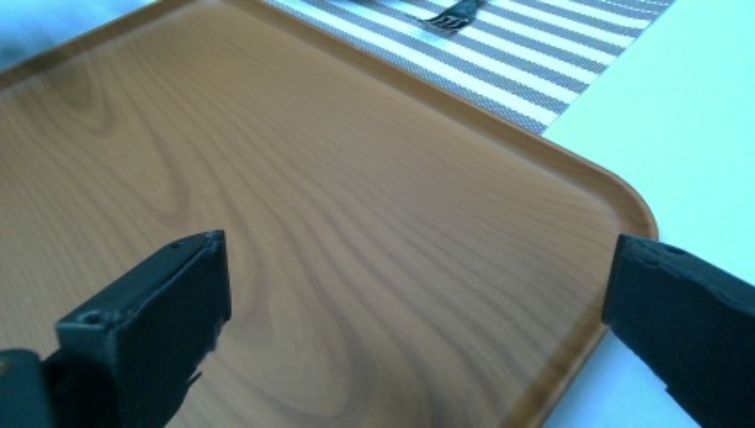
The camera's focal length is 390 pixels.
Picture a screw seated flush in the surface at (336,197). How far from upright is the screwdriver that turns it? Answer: 1 degree
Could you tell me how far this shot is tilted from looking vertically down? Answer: 36 degrees
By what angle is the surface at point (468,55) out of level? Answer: 0 degrees
